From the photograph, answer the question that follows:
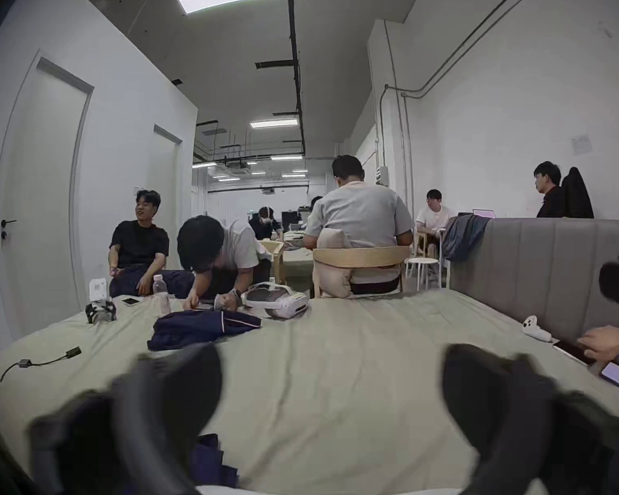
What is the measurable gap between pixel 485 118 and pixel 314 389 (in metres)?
3.12

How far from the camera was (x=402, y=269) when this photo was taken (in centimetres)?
123.6

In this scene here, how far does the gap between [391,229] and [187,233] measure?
978 millimetres

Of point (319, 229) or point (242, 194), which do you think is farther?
point (242, 194)

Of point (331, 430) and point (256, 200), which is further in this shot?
point (256, 200)

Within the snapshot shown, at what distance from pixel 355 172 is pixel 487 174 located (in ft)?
6.49

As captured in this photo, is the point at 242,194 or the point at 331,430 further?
the point at 242,194

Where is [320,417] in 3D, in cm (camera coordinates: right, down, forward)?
(1.3, 32.5, 36.1)

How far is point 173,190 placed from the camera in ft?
10.79

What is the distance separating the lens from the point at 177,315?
694mm

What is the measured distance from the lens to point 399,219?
1.16 meters

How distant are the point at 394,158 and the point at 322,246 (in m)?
3.24

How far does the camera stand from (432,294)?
40.17 inches

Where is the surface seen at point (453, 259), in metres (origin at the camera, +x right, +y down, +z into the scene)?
(0.684, 0.058, 0.955)

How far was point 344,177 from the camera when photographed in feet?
4.48

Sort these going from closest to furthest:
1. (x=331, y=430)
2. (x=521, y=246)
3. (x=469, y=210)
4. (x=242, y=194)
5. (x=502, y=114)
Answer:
(x=331, y=430) < (x=521, y=246) < (x=502, y=114) < (x=469, y=210) < (x=242, y=194)

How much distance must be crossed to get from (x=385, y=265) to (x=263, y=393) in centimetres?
83.8

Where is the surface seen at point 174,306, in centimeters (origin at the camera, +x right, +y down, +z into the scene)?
(-67.5, 29.2, 100.0)

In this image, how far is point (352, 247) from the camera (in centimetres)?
111.3

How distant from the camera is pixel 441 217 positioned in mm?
2884

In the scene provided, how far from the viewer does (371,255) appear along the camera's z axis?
41.92 inches

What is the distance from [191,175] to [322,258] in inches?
142.39

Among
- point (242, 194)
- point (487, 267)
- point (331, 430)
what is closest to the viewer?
point (331, 430)
